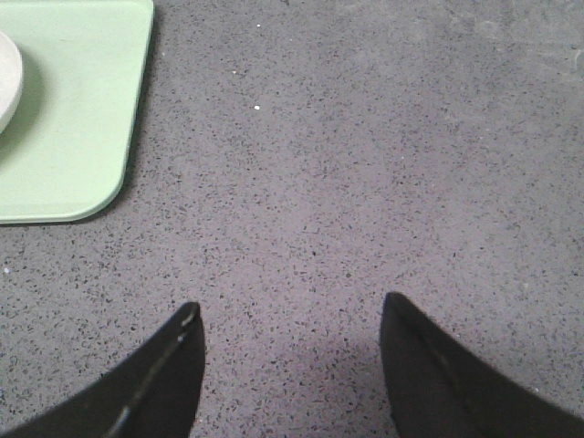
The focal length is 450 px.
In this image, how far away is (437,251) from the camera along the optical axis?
303 mm

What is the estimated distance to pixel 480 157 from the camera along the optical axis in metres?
0.348

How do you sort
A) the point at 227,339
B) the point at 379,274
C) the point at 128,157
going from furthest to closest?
the point at 128,157, the point at 379,274, the point at 227,339

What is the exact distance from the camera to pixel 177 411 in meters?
0.088

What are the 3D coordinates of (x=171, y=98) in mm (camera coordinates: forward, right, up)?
(382, -100, 93)

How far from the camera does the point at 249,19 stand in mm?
443

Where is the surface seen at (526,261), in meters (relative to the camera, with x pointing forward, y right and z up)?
(0.300, 0.157, -0.035)

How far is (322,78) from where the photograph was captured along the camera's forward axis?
39.7 centimetres

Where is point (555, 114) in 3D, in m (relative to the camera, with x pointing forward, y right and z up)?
(0.374, 0.219, 0.077)

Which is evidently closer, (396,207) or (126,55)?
(396,207)

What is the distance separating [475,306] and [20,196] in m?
0.318

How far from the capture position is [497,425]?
0.201ft

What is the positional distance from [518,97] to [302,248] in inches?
9.31

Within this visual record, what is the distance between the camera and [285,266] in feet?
0.970

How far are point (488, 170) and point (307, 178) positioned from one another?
13.7 cm

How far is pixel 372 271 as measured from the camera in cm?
29.4

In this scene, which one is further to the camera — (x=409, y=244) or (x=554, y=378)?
(x=409, y=244)

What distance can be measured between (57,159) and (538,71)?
0.410 meters

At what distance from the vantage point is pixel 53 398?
0.251 m

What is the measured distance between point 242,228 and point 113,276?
8.8 centimetres

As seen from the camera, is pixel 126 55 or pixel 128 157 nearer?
pixel 128 157

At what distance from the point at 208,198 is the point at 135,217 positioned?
52 mm

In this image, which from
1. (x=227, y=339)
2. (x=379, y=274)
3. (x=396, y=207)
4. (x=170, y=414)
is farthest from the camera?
(x=396, y=207)
